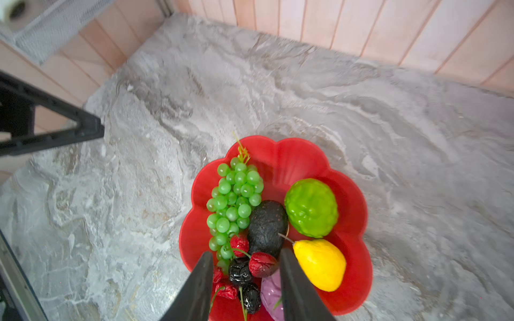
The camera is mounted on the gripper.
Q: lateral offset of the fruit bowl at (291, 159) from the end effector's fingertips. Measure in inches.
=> 3.1 in to the right.
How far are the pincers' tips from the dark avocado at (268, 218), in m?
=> Around 0.152 m to the dark avocado at (268, 218).
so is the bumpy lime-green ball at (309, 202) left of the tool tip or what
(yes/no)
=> No.
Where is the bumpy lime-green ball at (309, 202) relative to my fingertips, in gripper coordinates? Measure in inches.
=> The gripper should go 3.2 in to the right, 2.3 in down and 4.3 in forward.
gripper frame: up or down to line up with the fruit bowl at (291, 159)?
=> For pointing at the fruit bowl at (291, 159), the required vertical shift in the gripper's frame is down.
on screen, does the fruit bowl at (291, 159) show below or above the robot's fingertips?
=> In the camera image, the fruit bowl at (291, 159) is above the robot's fingertips.
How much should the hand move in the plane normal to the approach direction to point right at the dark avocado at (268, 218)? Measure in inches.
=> The in-plane displacement from the gripper axis to the dark avocado at (268, 218) amounts to 1.3 in to the right and 3.5 in down.
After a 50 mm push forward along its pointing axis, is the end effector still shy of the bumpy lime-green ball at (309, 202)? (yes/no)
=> Yes.
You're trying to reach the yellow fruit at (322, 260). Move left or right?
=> Right, I think.
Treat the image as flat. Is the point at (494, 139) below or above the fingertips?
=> The point at (494, 139) appears above the fingertips in the image.
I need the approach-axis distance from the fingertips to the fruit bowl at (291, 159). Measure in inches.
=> Approx. 7.7 in.
